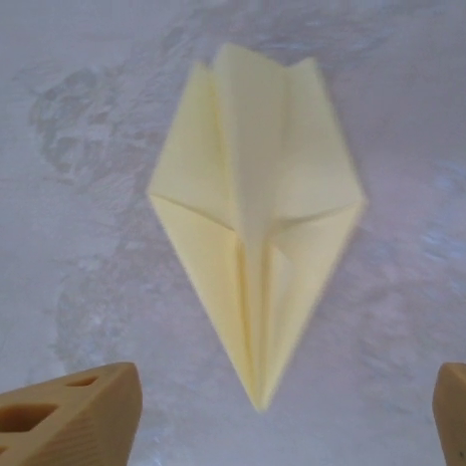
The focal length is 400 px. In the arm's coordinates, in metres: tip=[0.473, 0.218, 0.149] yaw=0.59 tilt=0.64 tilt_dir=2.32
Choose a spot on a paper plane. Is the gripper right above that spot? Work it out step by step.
Paper plane: at (257, 221)
Going straight down, the gripper lands at: (317, 336)
Gap right in the picture ~ -0.033 m
Gap up in the picture ~ 0.066 m
Picture right, in the arm's axes = (cos(yaw), sin(yaw)) = (cos(0.59), sin(0.59)) = (0.831, 0.556)
Picture up, in the arm's axes = (-sin(yaw), cos(yaw)) = (-0.556, 0.831)
Move = gap right * picture right + gap up * picture up = -0.033 * (0.831, 0.556) + 0.066 * (-0.556, 0.831) = (-0.064, 0.036) m
Target = tip + move = (0.473, 0.218) + (-0.064, 0.036) = (0.409, 0.254) m
Length of the move = sqrt((-0.064)**2 + 0.036**2) = 0.073 m
Lined up (within 0.02 m)? 0.073 >= 0.02, so no
